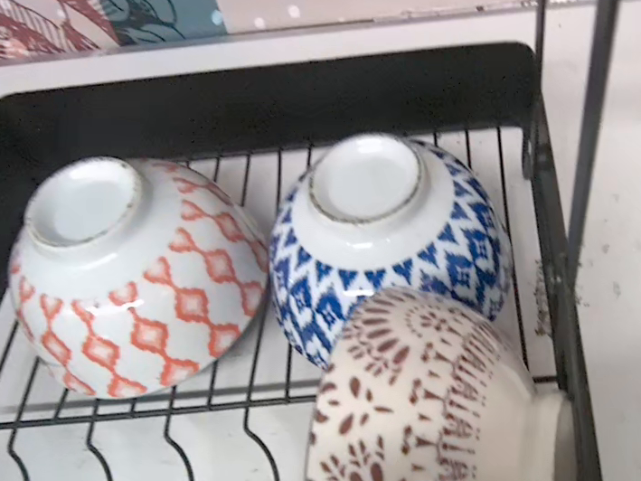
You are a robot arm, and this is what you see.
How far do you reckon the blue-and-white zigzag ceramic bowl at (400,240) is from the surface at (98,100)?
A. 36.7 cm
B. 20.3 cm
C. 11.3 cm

B.

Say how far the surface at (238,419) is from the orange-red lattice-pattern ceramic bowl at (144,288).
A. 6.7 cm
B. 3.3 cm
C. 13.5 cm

A.

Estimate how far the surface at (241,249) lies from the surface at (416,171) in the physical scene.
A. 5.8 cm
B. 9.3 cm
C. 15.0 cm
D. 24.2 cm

B.

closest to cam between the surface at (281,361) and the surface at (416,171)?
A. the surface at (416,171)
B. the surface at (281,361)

A.

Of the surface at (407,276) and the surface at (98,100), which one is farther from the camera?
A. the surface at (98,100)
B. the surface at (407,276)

A.

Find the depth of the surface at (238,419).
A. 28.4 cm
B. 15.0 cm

A.

